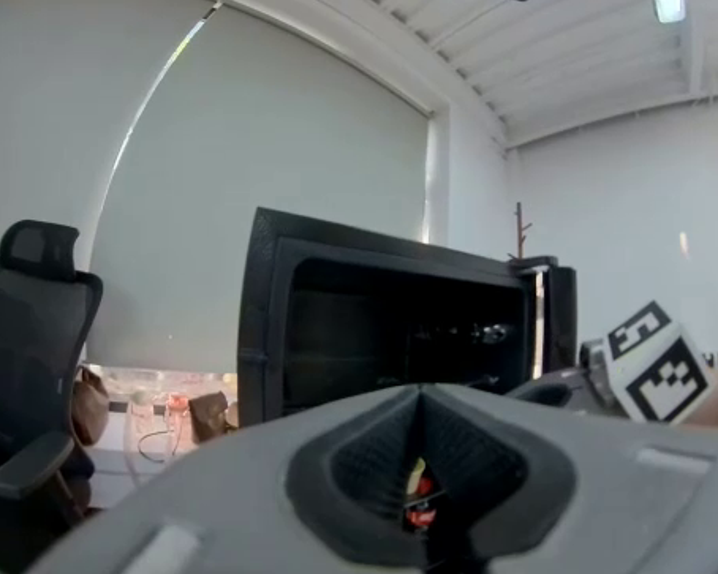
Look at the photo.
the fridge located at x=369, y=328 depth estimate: 0.54 m.
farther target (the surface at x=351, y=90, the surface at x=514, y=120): The surface at x=514, y=120.
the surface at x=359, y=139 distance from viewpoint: 1.36 m.
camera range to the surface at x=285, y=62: 1.07 m.
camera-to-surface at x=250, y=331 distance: 0.18 m.
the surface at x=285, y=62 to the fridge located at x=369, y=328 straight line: 1.57 m.
